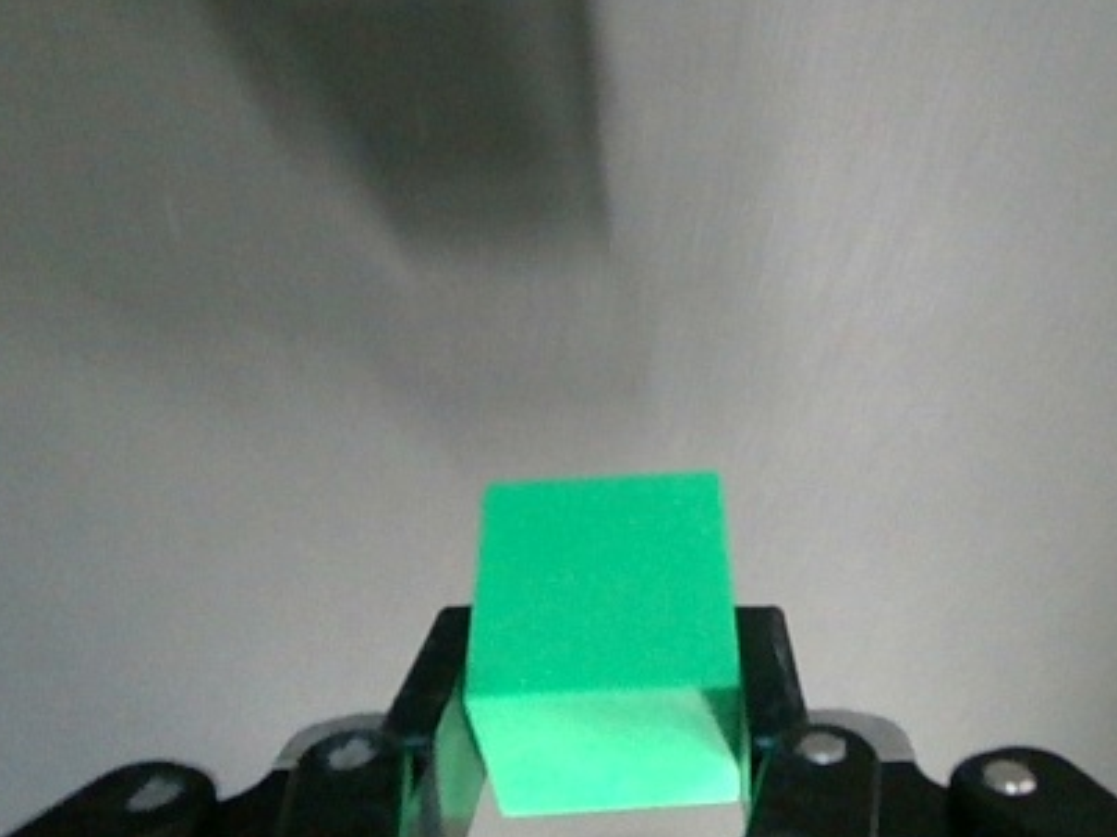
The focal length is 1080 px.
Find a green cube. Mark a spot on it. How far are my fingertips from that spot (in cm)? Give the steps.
Where the fingertips would meet: pixel (614, 714), depth ~ 16.4 cm
Green cube: pixel (602, 683), depth ~ 12.7 cm
Ahead = object depth - fingertip depth = 12.7 - 16.4 = -3.7 cm
Right of the fingertips ~ 0.1 cm
Down from the fingertips ~ -1.8 cm
Straight-line distance = sqrt(ahead**2 + right**2 + down**2) = sqrt((-3.7)**2 + 0.1**2 + (-1.8)**2) = 4.1 cm
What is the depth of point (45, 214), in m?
0.174
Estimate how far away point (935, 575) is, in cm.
28.1
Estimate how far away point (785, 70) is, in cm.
16.8
